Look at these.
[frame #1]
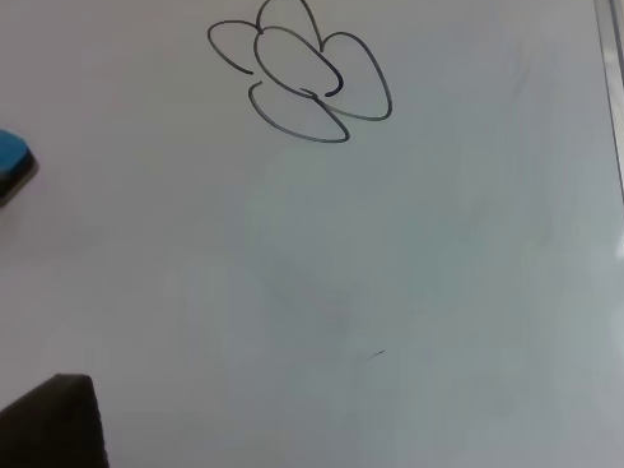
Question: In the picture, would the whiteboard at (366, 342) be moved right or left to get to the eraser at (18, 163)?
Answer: Left

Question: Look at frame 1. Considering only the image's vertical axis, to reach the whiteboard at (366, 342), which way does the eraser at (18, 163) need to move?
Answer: Down

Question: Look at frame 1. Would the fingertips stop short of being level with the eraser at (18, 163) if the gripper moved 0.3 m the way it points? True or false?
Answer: True

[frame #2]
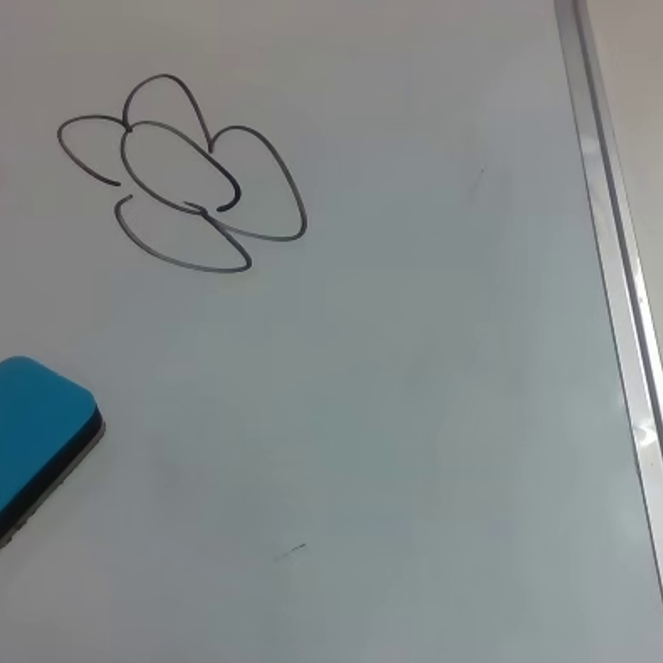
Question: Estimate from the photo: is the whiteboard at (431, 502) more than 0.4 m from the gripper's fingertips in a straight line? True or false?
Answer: False

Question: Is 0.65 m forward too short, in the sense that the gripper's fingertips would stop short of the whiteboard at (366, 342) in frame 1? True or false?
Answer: False

